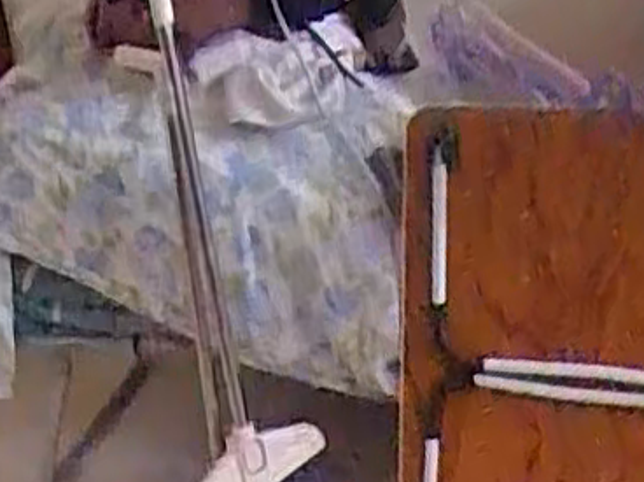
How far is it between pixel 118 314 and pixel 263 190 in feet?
0.907

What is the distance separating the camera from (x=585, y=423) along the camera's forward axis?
1.516 metres

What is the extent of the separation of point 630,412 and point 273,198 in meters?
0.532

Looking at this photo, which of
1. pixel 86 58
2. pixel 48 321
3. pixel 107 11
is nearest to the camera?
pixel 107 11

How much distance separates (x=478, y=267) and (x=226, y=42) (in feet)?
1.433

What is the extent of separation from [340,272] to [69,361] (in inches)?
16.91

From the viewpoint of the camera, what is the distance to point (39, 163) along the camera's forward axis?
142.6 cm

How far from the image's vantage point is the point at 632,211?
1.479 m

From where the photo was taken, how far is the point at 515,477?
1.532m

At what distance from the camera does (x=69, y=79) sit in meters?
1.511

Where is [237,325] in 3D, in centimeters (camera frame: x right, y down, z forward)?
(-11.3, 11.1, 151.3)

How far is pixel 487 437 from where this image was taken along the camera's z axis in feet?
5.037

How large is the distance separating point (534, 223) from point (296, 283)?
0.315 metres

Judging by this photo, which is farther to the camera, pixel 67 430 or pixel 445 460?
pixel 67 430

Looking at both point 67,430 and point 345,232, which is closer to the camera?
point 345,232

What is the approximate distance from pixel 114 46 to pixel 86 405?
0.593 metres

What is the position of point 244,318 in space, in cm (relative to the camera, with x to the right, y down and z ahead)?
(-10.3, 10.2, 150.6)

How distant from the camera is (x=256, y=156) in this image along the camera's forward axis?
4.652ft

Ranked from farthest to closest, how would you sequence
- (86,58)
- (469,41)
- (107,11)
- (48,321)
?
(469,41), (48,321), (86,58), (107,11)

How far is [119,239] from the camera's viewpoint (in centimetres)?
145.4

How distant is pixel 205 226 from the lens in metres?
1.471

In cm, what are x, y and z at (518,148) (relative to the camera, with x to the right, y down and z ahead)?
(24.7, -11.7, 148.2)

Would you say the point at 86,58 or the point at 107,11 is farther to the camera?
the point at 86,58
